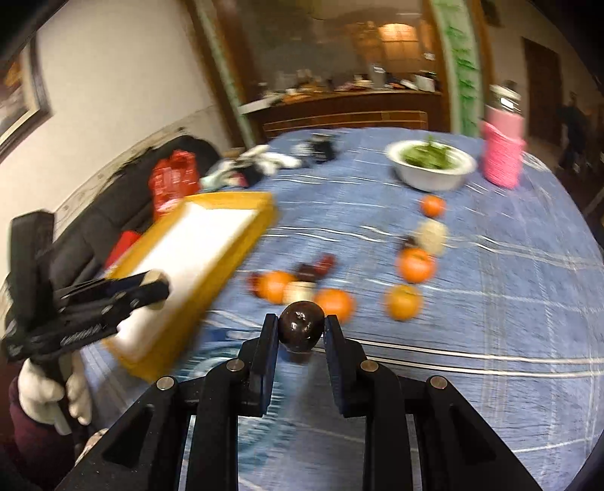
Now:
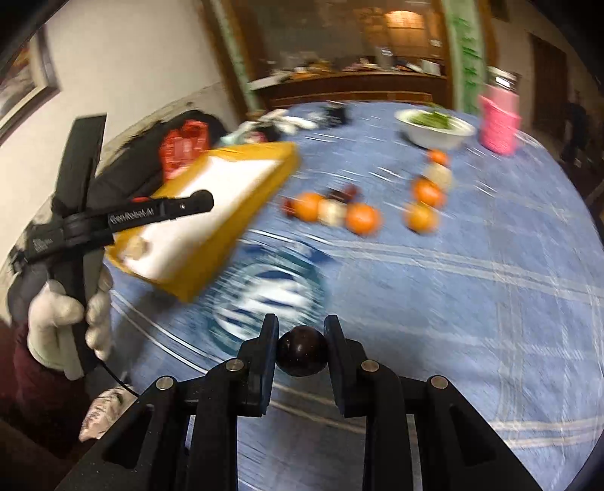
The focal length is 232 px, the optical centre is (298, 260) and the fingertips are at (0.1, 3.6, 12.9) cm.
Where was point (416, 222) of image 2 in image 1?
[396, 312]
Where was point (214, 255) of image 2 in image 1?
[179, 336]
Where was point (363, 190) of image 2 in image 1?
[341, 259]
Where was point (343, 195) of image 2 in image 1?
[315, 270]
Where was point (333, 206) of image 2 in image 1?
[301, 287]
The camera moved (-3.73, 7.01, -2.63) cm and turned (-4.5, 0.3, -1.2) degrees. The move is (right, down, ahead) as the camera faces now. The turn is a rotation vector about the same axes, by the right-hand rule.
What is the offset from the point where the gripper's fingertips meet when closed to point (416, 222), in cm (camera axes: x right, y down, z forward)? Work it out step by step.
Same point in image 1: (396, 312)
Lens distortion: too large to triangulate
Depth ≈ 21.1 cm
Right of the camera ≈ 11.9 cm
Down from the camera ≈ -3.8 cm
From the fingertips = (right, down, depth) - fingertips = (11.9, -3.8, 21.1) - (0.1, 3.6, 12.9) = (11.8, -7.4, 8.2) cm
Would closing now pinch that exact spot? no
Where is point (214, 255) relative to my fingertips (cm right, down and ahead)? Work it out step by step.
Same point in image 1: (179, 336)
Lens distortion: too large to triangulate
Depth ≈ 25.7 cm
Right of the camera ≈ -9.7 cm
Down from the camera ≈ -0.5 cm
From the fingertips = (right, down, depth) - fingertips = (-9.7, -0.5, 25.7) - (0.1, 3.6, 12.9) = (-9.8, -4.1, 12.8) cm
Would closing now pinch that exact spot? no
